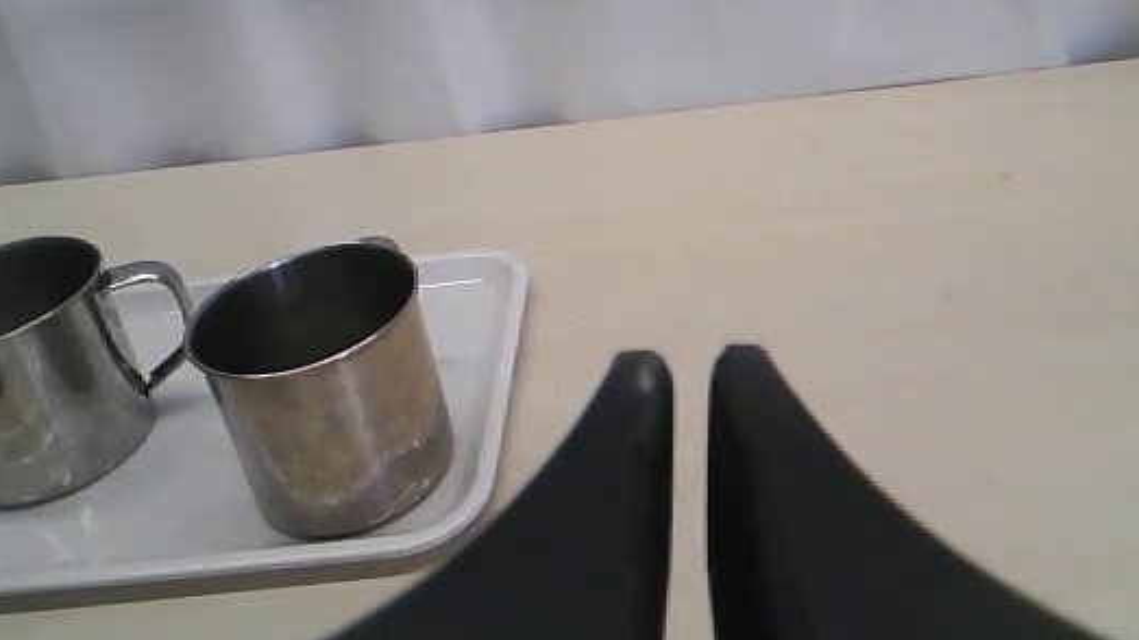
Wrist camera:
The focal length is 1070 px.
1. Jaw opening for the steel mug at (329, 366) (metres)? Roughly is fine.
0.08 m
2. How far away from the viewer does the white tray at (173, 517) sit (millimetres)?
434 mm
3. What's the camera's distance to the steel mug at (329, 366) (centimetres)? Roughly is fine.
38 cm
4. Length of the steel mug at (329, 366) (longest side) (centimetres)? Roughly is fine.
11 cm
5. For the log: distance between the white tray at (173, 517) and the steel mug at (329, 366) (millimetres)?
118 mm
